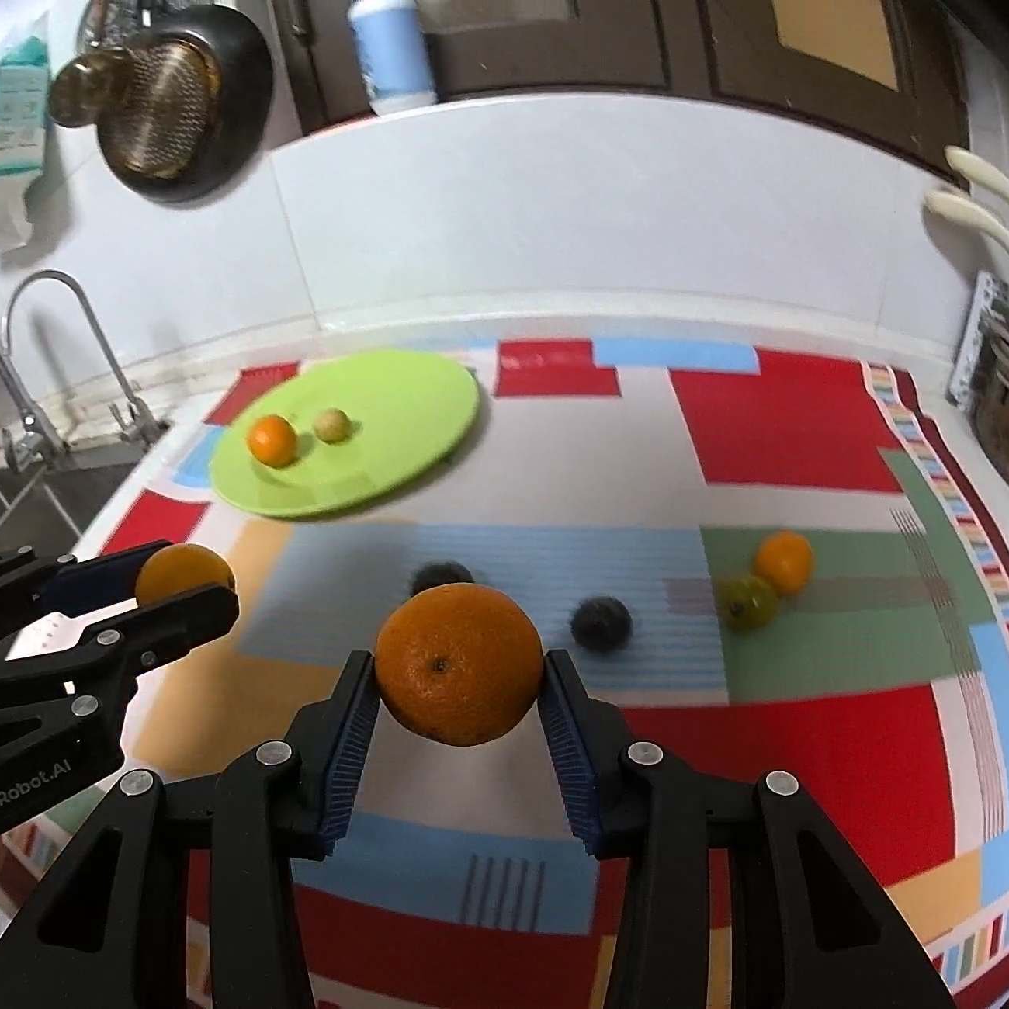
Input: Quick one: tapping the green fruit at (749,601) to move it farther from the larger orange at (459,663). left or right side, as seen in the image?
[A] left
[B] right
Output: A
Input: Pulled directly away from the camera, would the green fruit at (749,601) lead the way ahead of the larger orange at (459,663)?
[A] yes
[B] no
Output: A
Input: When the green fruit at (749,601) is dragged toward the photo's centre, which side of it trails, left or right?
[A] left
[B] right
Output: B
